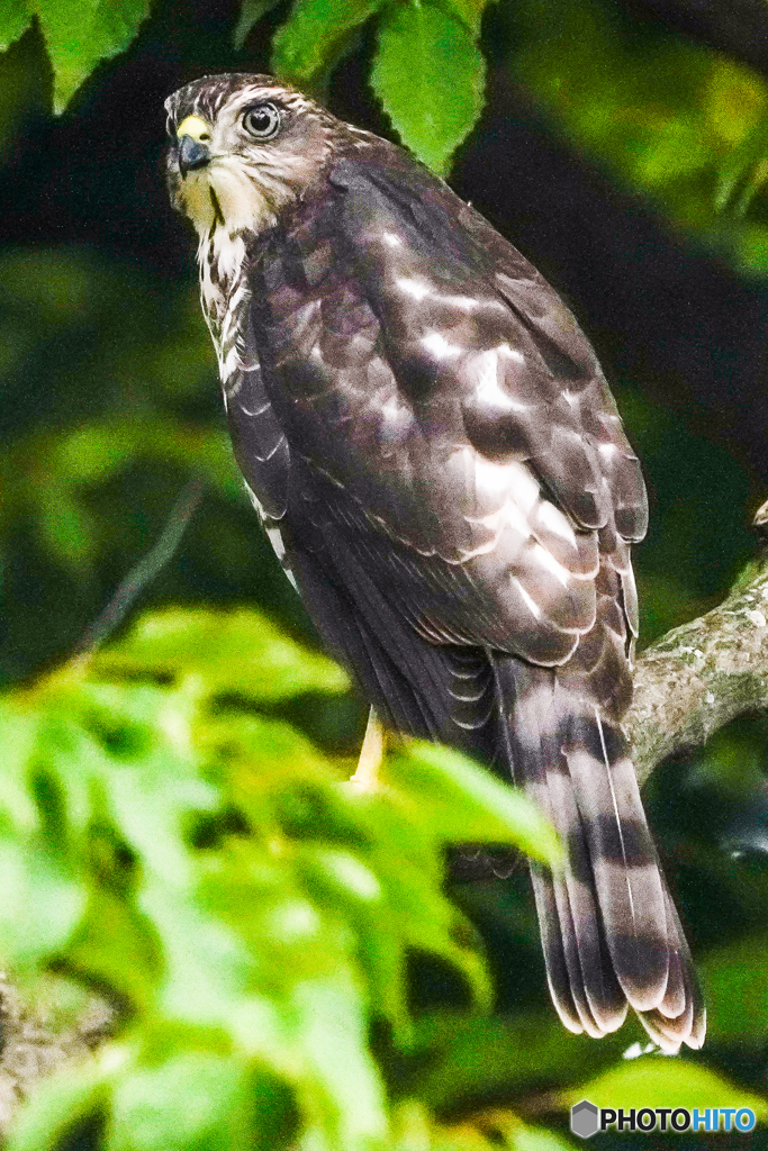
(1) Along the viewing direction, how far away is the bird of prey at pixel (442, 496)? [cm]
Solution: It's about 60 cm away.
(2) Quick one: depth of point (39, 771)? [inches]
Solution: About 15 in from the camera.
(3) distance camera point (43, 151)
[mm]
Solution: Approximately 670 mm.
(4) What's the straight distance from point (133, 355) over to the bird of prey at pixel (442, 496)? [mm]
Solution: roughly 134 mm
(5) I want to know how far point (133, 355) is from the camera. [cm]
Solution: About 67 cm from the camera.
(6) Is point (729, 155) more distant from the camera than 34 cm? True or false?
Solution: true
